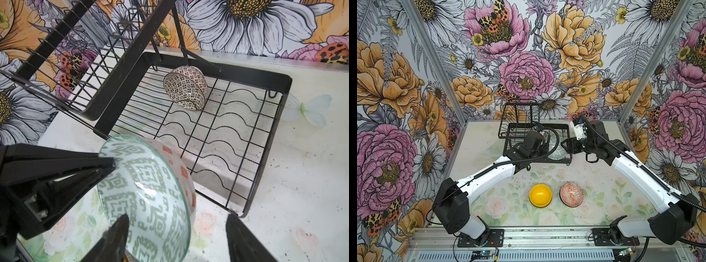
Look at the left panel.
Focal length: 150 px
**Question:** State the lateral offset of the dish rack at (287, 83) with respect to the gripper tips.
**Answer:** right by 23.3cm

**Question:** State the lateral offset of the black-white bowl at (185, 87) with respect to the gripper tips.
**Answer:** right by 2.3cm

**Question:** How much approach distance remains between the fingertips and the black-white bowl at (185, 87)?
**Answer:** approximately 30.0cm

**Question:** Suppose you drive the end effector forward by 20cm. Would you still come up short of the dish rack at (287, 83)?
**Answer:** yep

